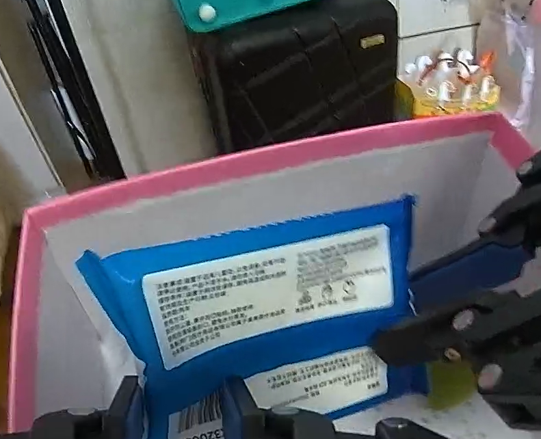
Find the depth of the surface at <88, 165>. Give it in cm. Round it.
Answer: 131 cm.
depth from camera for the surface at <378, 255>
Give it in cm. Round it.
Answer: 17 cm.
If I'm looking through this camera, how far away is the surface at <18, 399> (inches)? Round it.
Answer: 5 in.
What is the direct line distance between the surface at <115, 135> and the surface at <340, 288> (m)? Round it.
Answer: 0.95 m.
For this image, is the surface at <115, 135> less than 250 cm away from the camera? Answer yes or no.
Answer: Yes.
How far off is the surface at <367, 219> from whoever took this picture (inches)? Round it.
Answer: 7 in.
